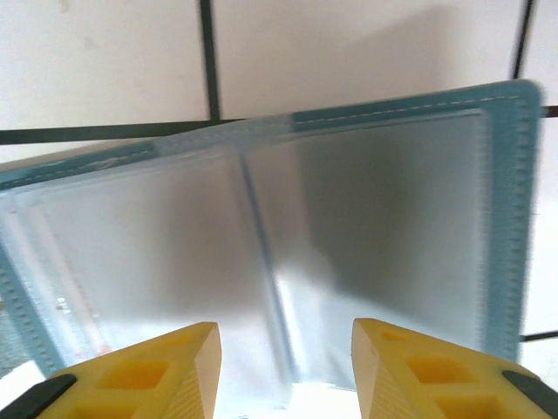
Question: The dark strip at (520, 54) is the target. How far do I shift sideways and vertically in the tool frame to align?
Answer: Right: 77 millimetres; up: 69 millimetres.

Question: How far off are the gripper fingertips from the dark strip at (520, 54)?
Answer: 117 millimetres.

